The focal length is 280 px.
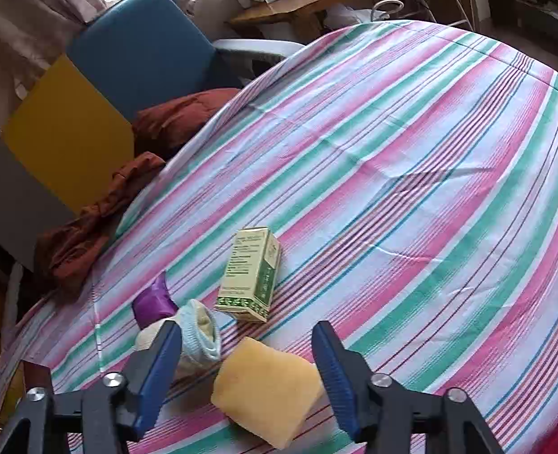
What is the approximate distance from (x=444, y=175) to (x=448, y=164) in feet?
0.051

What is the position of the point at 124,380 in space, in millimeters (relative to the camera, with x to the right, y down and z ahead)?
(-47, 47, 66)

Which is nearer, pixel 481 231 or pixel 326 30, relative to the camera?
pixel 481 231

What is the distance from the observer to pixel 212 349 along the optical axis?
18.3cm

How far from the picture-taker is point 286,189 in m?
0.277

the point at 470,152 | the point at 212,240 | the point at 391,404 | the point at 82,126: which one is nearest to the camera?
the point at 391,404

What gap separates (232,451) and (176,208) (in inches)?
11.14

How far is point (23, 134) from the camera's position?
0.594m

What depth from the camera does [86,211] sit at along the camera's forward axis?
1.218ft

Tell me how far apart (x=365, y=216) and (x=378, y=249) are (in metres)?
0.034

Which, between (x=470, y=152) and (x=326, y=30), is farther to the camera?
(x=326, y=30)

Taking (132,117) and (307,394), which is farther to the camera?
(132,117)

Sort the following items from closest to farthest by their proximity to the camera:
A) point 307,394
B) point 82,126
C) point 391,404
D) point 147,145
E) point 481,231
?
point 391,404
point 307,394
point 481,231
point 147,145
point 82,126

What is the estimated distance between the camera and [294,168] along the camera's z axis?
11.38 inches

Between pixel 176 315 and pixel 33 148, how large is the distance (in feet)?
3.015

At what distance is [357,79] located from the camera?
33.4 centimetres

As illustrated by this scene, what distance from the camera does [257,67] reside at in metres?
1.123

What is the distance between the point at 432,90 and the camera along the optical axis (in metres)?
0.270

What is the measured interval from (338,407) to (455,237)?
0.536ft

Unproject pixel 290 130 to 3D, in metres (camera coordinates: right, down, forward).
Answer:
(0.016, -0.118, 0.327)

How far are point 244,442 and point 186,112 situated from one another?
1.896ft

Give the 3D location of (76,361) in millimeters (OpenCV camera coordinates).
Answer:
(-270, 177, 264)

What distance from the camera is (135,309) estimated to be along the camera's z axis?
0.237 m
